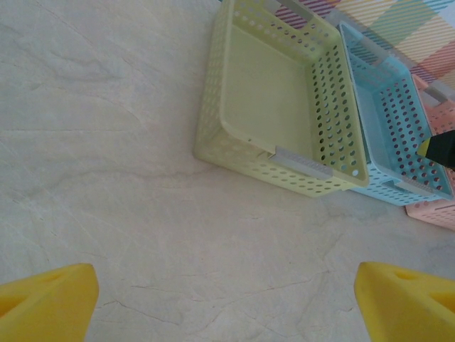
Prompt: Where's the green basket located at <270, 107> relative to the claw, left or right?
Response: Right.

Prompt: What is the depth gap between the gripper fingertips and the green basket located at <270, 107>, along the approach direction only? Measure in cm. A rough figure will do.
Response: Around 36 centimeters forward.

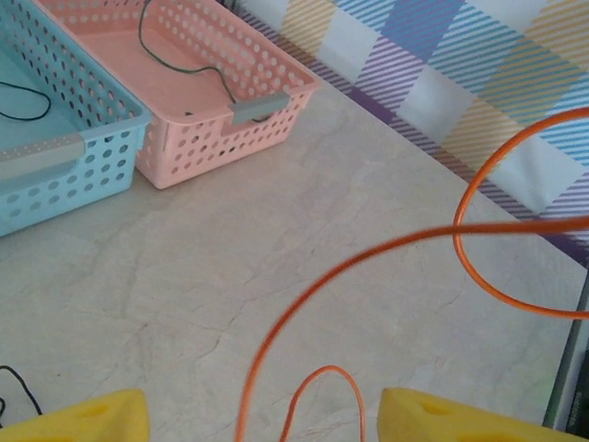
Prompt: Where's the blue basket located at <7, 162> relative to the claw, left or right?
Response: Left.

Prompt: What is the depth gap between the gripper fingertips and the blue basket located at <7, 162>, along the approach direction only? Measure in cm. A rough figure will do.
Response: Around 18 centimeters forward.

